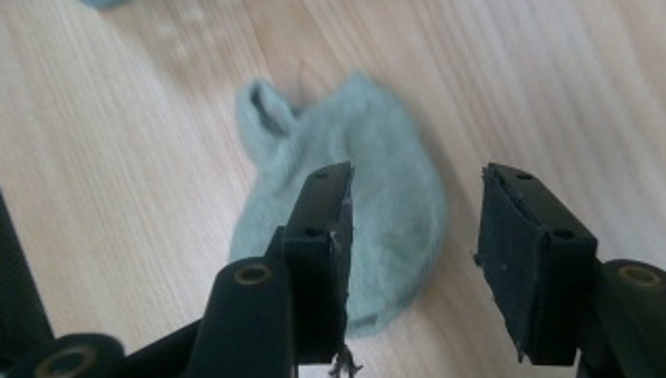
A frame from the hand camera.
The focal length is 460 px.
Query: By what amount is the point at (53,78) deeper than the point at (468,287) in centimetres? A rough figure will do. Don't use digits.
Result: Three centimetres
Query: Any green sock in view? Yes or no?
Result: Yes
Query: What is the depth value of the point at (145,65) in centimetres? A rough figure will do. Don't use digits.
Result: Eighteen centimetres
